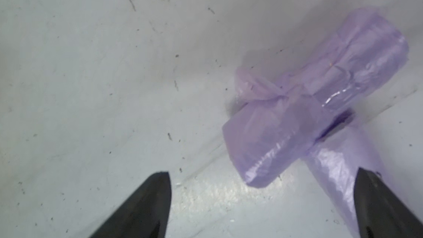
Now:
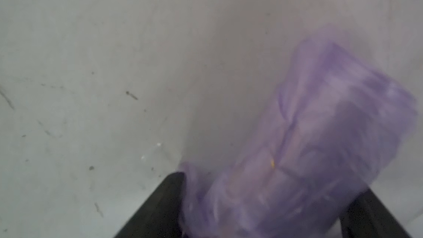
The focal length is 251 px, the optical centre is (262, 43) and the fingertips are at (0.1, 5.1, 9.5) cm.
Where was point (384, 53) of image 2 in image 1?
[367, 0]
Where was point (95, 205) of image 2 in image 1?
[174, 82]
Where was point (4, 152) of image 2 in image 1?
[123, 39]
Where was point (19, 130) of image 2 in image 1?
[136, 25]
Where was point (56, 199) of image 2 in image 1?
[150, 75]
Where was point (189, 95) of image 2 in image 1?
[246, 14]
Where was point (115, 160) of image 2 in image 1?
[193, 52]
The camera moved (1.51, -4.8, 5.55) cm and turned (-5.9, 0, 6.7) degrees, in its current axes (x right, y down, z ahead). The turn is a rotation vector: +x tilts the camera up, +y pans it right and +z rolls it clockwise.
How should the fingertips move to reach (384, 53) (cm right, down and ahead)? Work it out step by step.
In image 1: (367, 0)
Lens distortion: small
Without the rotation = (367, 0) rotated by (5.9, 0, -6.7) degrees = (362, -40)
Shift in y = -40 - 53 = -93 px
Pixels from centre = -40 - 43 = -83 px
Depth = (focal length * move down - pixels from centre * move ahead) / shift = (251 * (-4.8) - (-83) * 5.55) / (-93) = (-1204.8 - (-460.65)) / (-93) = -744.15 / (-93) = 8.0 cm
Right of the camera = (x - centre x) * depth / focal length = (384 - 262) * 8.0 / 251 = 3.9 cm
Down from the camera = (y - centre y) * depth / focal length = (53 - 43) * 8.0 / 251 = 0.3 cm
From the fingertips = (right, down, depth) - fingertips = (3.9, 0.3, 8.0) - (0.1, 5.1, 9.5) = (3.8, -4.8, -1.5) cm
Is that point where the fingertips would close? no
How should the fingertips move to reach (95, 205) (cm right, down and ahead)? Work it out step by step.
In image 1: (174, 82)
Lens distortion: small
Without the rotation = (174, 82) rotated by (5.9, 0, -6.7) degrees = (179, 66)
Shift in y = 66 - 205 = -139 px
Pixels from centre = 66 - 43 = 23 px
Depth = (focal length * move down - pixels from centre * move ahead) / shift = (251 * (-4.8) - 23 * 5.55) / (-139) = (-1204.8 - 127.65) / (-139) = -1332.45 / (-139) = 9.6 cm
Right of the camera ~ -6.4 cm
Down from the camera ~ 5.8 cm
From the fingertips = (right, down, depth) - fingertips = (-6.4, 5.8, 9.6) - (0.1, 5.1, 9.5) = (-6.5, 0.7, 0.1) cm
Is that point where the fingertips would close? no
